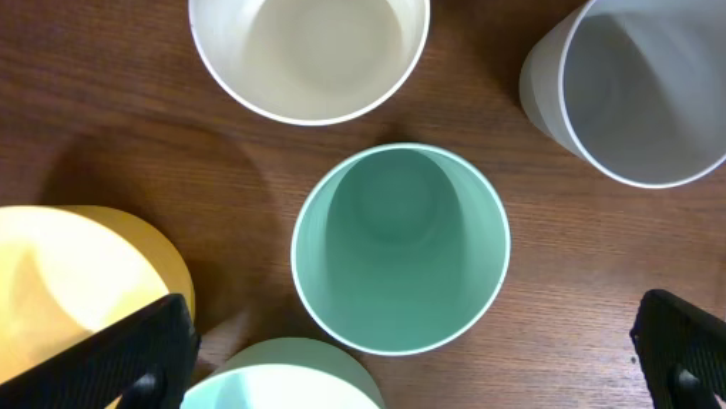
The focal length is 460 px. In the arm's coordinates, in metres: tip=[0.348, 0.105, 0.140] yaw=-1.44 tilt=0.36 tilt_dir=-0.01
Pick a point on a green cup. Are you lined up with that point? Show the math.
Green cup: pixel (400, 242)
Where the gripper would land: (402, 191)
Gap right in the picture: about -0.002 m
Gap up in the picture: about -0.028 m
Picture right, in the arm's axes = (cos(yaw), sin(yaw)) = (cos(-1.44), sin(-1.44)) = (0.130, -0.991)
Picture up, in the arm's axes = (-sin(yaw), cos(yaw)) = (0.991, 0.130)
Move = gap right * picture right + gap up * picture up = -0.002 * (0.130, -0.991) + (-0.028) * (0.991, 0.130) = (-0.028, -0.002) m
Goal = tip + move = (0.348, 0.105) + (-0.028, -0.002) = (0.320, 0.103) m
Distance to move = sqrt((-0.028)^2 + (-0.002)^2) = 0.028 m
Lined up (within 0.02 m)? 0.028 >= 0.02, so no
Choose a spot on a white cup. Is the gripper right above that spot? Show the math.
White cup: pixel (644, 74)
Where the gripper would land: (402, 191)
Gap right in the picture: about 0.117 m
Gap up in the picture: about 0.060 m
Picture right, in the arm's axes = (cos(yaw), sin(yaw)) = (cos(-1.44), sin(-1.44)) = (0.130, -0.991)
Picture up, in the arm's axes = (-sin(yaw), cos(yaw)) = (0.991, 0.130)
Move = gap right * picture right + gap up * picture up = 0.117 * (0.130, -0.991) + 0.060 * (0.991, 0.130) = (0.075, -0.108) m
Goal = tip + move = (0.348, 0.105) + (0.075, -0.108) = (0.423, -0.003) m
Distance to move = sqrt(0.075^2 + (-0.108)^2) = 0.131 m
Lined up (within 0.02 m)? 0.131 >= 0.02, so no
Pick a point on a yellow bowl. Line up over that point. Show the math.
Yellow bowl: pixel (69, 265)
Where the gripper would land: (402, 191)
Gap right in the picture: about -0.173 m
Gap up in the picture: about -0.039 m
Picture right, in the arm's axes = (cos(yaw), sin(yaw)) = (cos(-1.44), sin(-1.44)) = (0.130, -0.991)
Picture up, in the arm's axes = (-sin(yaw), cos(yaw)) = (0.991, 0.130)
Move = gap right * picture right + gap up * picture up = -0.173 * (0.130, -0.991) + (-0.039) * (0.991, 0.130) = (-0.061, 0.166) m
Goal = tip + move = (0.348, 0.105) + (-0.061, 0.166) = (0.287, 0.271) m
Distance to move = sqrt((-0.061)^2 + 0.166^2) = 0.177 m
Lined up before moving (within 0.02 m)? 0.177 >= 0.02, so no
